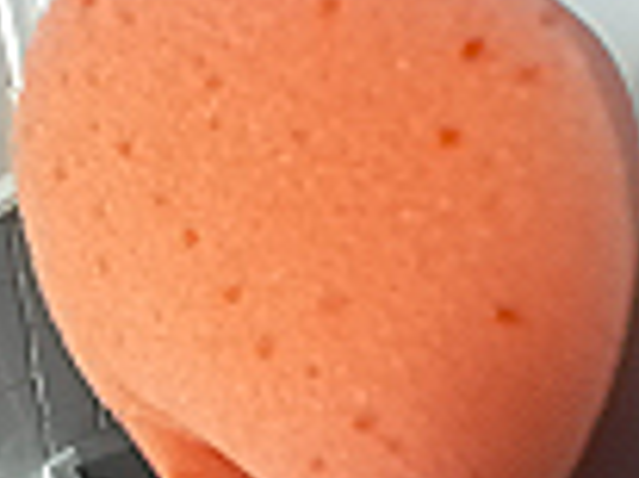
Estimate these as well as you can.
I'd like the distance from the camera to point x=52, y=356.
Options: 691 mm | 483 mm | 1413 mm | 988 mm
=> 691 mm
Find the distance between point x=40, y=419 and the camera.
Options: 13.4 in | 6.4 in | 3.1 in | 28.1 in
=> 28.1 in
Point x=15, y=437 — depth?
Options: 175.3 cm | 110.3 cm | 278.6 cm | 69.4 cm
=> 69.4 cm
